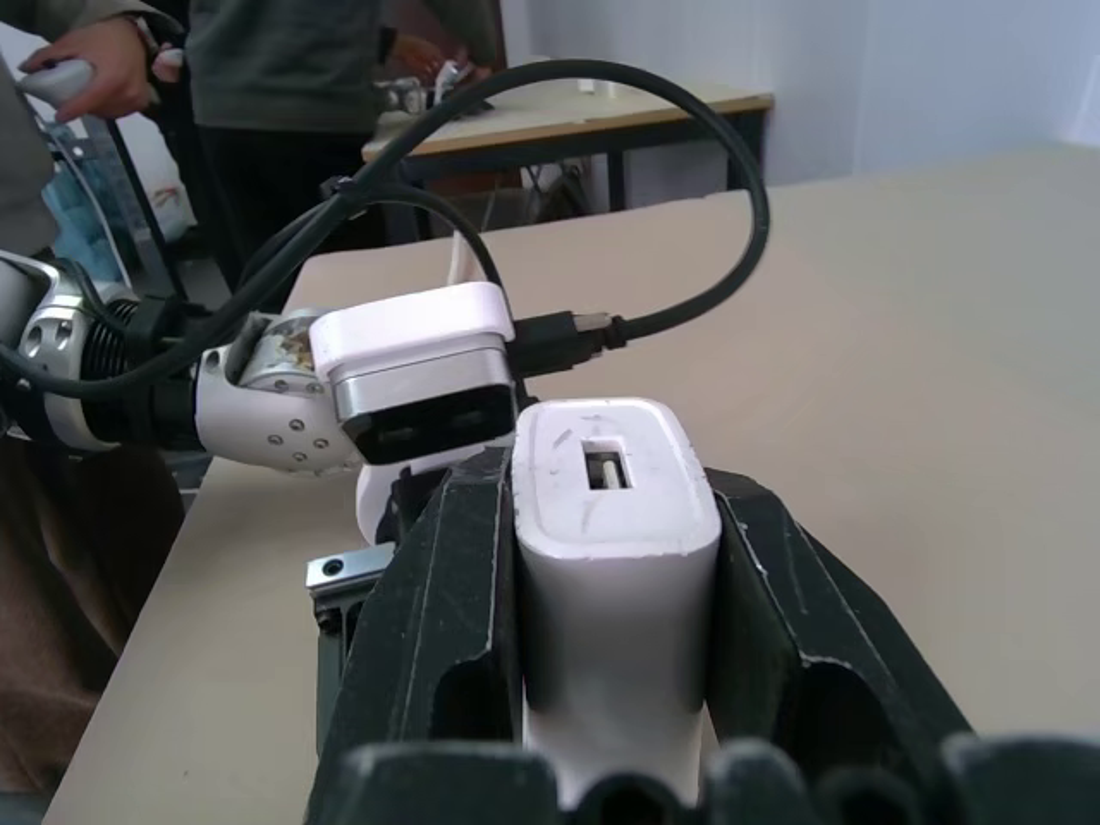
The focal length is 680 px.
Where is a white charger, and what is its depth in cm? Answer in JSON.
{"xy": [616, 511], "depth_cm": 7.3}
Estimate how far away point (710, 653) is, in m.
0.077
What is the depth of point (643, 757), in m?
0.084
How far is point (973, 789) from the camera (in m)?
0.047
